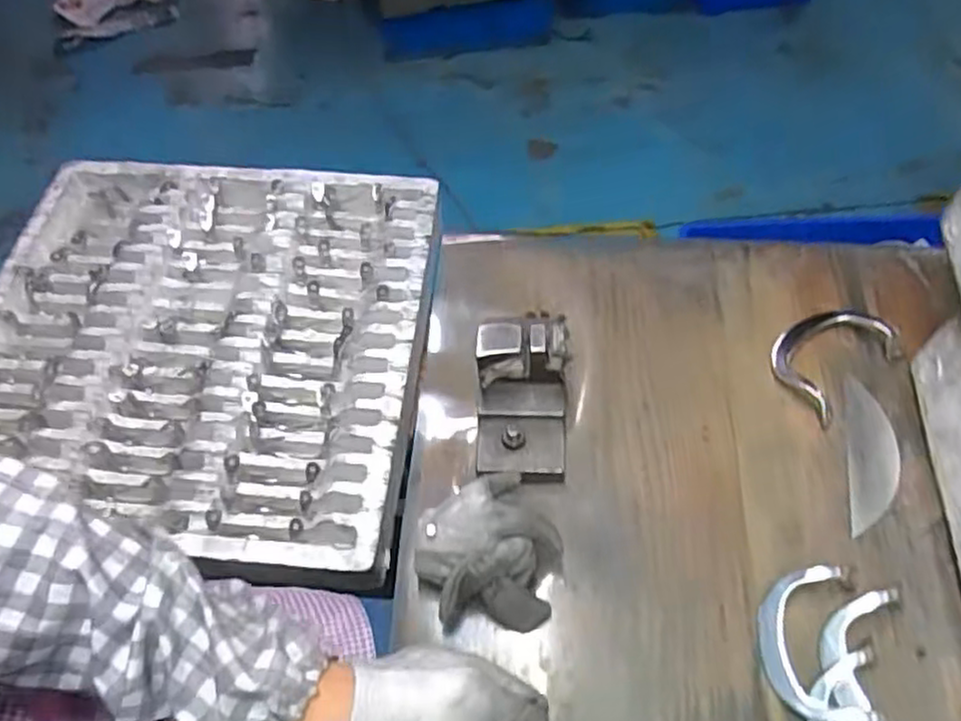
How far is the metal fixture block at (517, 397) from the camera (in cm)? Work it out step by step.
Opposite edges: (529, 313), (528, 481)
Real span ≈ 11.8 cm
Apparent span = √((529 - 528)² + (481 - 313)²) = 168 px
Focal length ≈ 720 px
Depth = focal length · real span / apparent span = 720 · 11.8 / 168 = 50.6 cm
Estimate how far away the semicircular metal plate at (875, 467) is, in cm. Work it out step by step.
Opposite edges: (853, 376), (862, 535)
Real span ≈ 11.4 cm
Apparent span = √((862 - 853)² + (535 - 376)²) = 159 px
Depth = focal length · real span / apparent span = 720 · 11.4 / 159 = 51.6 cm
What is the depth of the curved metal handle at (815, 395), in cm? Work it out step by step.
Opposite edges: (793, 394), (874, 315)
Real span ≈ 8.7 cm
Apparent span = √((874 - 793)² + (394 - 315)²) = 113 px
Depth = focal length · real span / apparent span = 720 · 8.7 / 113 = 55.4 cm
